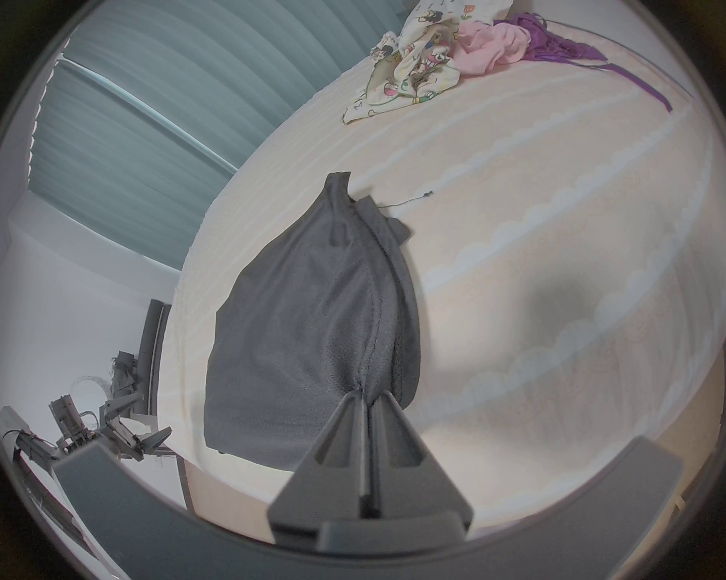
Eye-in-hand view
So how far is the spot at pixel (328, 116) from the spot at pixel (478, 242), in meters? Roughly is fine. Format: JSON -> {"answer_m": 0.53}
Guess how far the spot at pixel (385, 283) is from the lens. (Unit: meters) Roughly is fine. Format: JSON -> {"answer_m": 0.13}
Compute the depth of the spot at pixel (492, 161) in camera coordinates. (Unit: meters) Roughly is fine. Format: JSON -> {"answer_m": 0.13}
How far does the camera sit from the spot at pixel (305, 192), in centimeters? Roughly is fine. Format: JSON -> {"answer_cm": 28}
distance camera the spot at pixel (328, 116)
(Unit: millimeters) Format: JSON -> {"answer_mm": 400}
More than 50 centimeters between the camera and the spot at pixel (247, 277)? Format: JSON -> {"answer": false}
